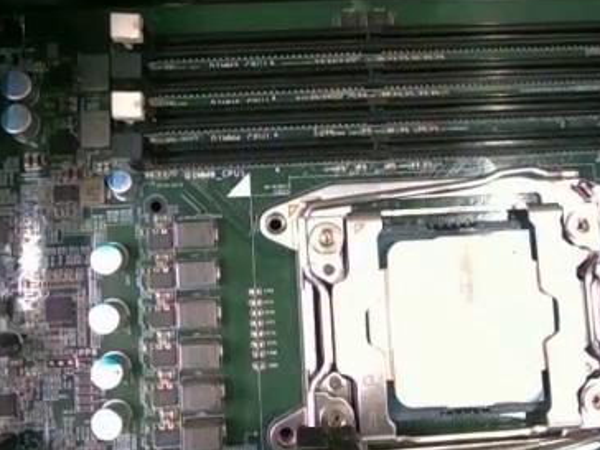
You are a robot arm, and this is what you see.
Input: In this picture, how far from the camera is pixel <121, 266>? Use inches.
Output: ~6.6 in
Input: Distance, pixel <406, 272> to pixel <373, 434>? Use inches.
Output: ~1.7 in
Input: From the camera, how far is pixel <373, 434>? Use inches.
Output: ~6.6 in
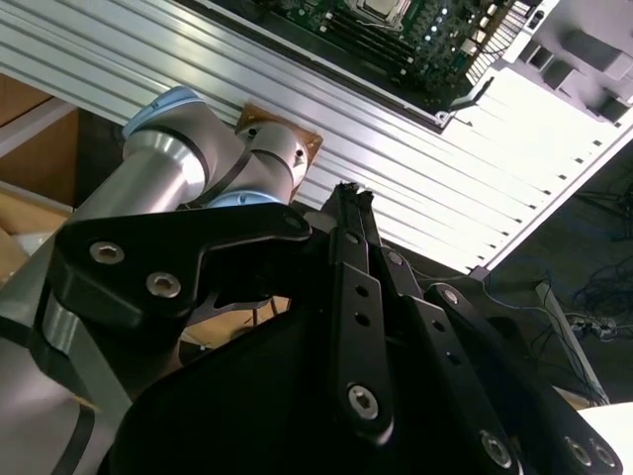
Input: In this picture, how far from the camera is pixel <81, 151>? Use inches.
Output: ~72.5 in
Input: Distance, pixel <451, 277> to pixel <611, 286>? Use inches.
Output: ~31.9 in
Input: From the camera, how far is pixel <501, 403>? Use inches.
Output: ~3.7 in
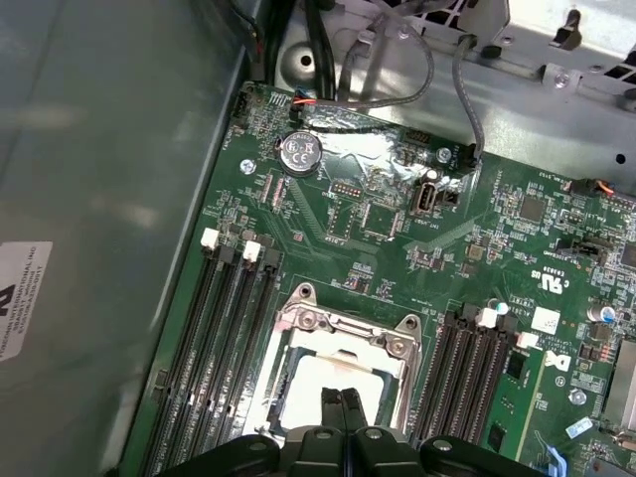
Input: In this picture, how far from the camera is pixel <479, 121>? Use inches.
Output: ~8.2 in
Input: Distance, pixel <607, 58> to pixel <82, 130>? Use inches.
Output: ~6.2 in
Input: From the camera, how far is pixel <191, 266>? Use inches.
Output: ~7.8 in
